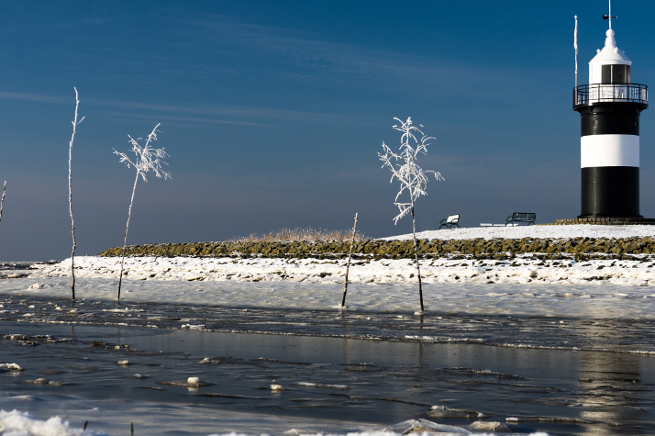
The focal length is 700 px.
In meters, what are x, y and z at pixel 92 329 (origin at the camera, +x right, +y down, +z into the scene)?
(-3.88, 1.83, 11.49)

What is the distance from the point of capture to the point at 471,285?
18916mm

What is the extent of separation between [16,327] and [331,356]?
20.1 feet

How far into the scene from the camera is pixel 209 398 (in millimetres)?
5687

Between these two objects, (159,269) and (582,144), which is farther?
(582,144)

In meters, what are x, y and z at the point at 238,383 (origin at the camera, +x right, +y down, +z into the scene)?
(-0.84, 1.55, 6.53)

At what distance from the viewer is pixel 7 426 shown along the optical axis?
104 inches

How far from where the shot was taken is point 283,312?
47.5 feet

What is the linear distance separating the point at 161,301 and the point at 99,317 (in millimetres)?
3584

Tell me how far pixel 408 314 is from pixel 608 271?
915cm

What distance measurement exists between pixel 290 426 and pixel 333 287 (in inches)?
590

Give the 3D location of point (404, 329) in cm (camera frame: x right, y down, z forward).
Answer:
(125, 183, 1140)

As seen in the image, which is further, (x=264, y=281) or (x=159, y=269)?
(x=159, y=269)

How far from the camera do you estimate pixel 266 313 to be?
14.3m

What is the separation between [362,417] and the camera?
5.05 m

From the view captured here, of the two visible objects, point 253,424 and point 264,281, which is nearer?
point 253,424

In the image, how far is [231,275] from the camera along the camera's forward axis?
82.3 feet

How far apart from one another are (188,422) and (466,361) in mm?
4486

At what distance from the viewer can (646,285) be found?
18.6 meters

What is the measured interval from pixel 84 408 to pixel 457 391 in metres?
3.17

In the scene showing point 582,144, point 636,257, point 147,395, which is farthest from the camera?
point 582,144

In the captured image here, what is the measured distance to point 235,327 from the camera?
1185 cm

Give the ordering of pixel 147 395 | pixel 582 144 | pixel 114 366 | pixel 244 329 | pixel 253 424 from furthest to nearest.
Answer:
pixel 582 144 > pixel 244 329 > pixel 114 366 > pixel 147 395 > pixel 253 424
